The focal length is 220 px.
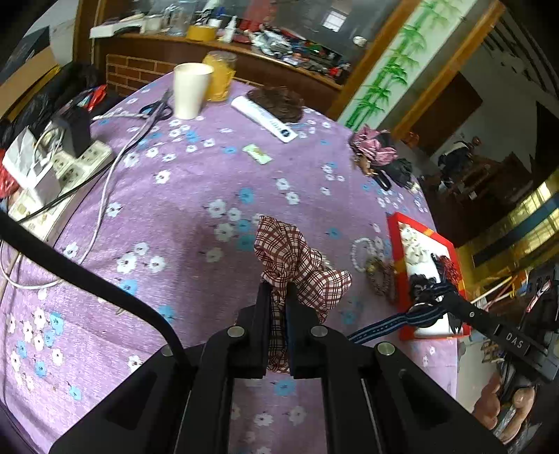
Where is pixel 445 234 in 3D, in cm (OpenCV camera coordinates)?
(188.7, 0.5, 187.2)

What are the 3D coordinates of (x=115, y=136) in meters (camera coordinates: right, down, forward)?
(-0.284, -0.169, 0.266)

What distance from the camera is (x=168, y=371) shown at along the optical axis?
5.4cm

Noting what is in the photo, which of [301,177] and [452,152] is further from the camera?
[452,152]

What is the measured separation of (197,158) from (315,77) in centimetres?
54.8

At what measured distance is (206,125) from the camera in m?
0.36

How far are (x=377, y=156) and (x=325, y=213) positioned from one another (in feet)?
0.94

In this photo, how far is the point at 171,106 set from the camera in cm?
35.4

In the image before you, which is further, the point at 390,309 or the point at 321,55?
the point at 321,55

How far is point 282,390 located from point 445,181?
339.9 cm

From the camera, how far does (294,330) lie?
0.270 feet

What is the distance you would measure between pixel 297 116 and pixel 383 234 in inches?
13.27

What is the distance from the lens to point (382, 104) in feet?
2.35

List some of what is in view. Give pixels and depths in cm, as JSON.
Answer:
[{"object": "plaid scrunchie", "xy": [297, 265], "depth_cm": 12.0}, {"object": "tablecloth", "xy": [182, 217], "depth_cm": 25.6}]

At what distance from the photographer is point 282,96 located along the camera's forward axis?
41.9cm

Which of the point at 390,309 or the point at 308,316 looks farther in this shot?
the point at 390,309

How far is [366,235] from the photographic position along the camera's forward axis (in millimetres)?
377

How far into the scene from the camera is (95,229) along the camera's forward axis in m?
0.20
